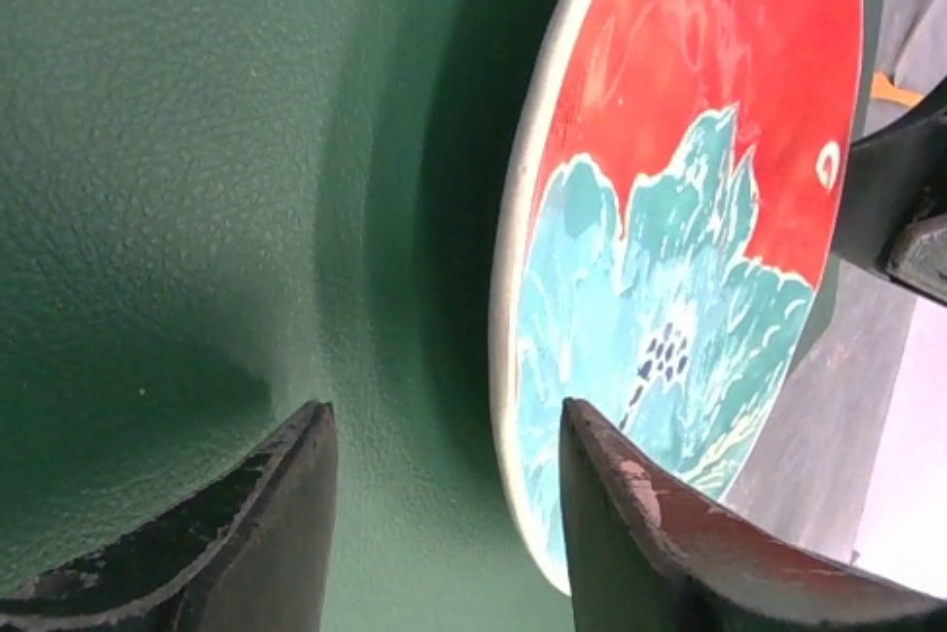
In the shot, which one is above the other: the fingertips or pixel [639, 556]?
the fingertips
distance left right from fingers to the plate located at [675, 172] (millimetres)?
64 right
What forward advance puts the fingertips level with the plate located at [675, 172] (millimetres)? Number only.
101
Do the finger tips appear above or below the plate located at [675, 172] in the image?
below
